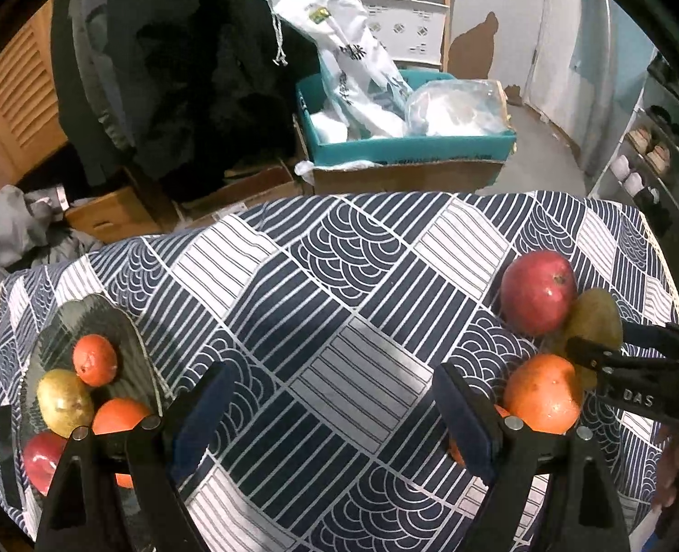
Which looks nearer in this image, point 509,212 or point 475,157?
point 509,212

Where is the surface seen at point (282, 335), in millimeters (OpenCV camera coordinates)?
(-38, 40, 182)

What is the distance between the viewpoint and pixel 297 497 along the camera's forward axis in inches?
5.02

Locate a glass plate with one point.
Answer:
(87, 326)

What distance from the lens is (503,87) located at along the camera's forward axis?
1.195 metres

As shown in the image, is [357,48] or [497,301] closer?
[497,301]

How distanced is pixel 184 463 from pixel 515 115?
1.846 meters

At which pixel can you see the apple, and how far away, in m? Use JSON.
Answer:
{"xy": [538, 294], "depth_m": 0.161}

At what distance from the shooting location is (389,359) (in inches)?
7.35

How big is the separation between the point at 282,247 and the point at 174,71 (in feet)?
1.213

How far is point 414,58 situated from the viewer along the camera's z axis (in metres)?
0.486

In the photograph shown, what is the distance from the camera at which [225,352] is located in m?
0.179

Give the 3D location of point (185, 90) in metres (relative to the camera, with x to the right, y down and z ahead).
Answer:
(-0.250, -0.312, 0.336)

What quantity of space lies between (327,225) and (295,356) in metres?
0.112

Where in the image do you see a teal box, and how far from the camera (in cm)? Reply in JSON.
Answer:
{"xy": [406, 148], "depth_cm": 36.3}

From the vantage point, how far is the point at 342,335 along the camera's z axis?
0.191m

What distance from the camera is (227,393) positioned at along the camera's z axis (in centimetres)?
9.8

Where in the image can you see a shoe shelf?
(652,144)

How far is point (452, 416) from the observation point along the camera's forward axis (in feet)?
0.285

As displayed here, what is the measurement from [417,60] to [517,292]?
60.7 cm

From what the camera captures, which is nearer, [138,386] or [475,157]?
[138,386]
